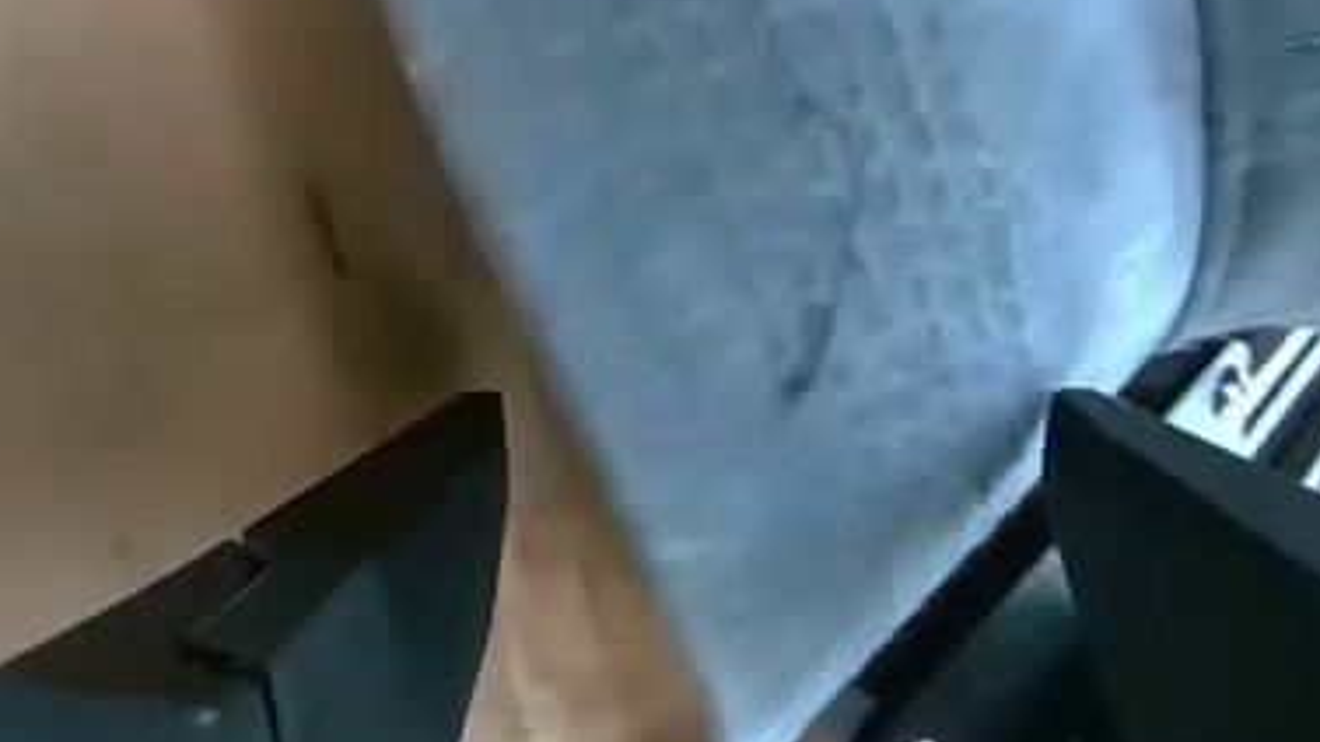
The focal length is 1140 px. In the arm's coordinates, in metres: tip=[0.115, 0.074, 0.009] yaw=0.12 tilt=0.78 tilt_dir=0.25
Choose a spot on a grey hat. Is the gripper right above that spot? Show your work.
Grey hat: pixel (968, 78)
Where the gripper would land: (740, 410)
Offset right in the picture ≈ 0.032 m
Offset up in the picture ≈ 0.031 m
Picture right, in the arm's axes = (cos(yaw), sin(yaw)) = (cos(0.12), sin(0.12)) = (0.993, 0.120)
Picture up, in the arm's axes = (-sin(yaw), cos(yaw)) = (-0.120, 0.993)
Move = offset right × picture right + offset up × picture up = 0.032 × (0.993, 0.120) + 0.031 × (-0.120, 0.993) = (0.028, 0.035) m
New position = tip + move = (0.115, 0.074) + (0.028, 0.035) = (0.143, 0.109) m
Length of the move = √(0.028² + 0.035²) = 0.045 m
Lined up (within 0.02 m)? 0.045 ≥ 0.02, so no
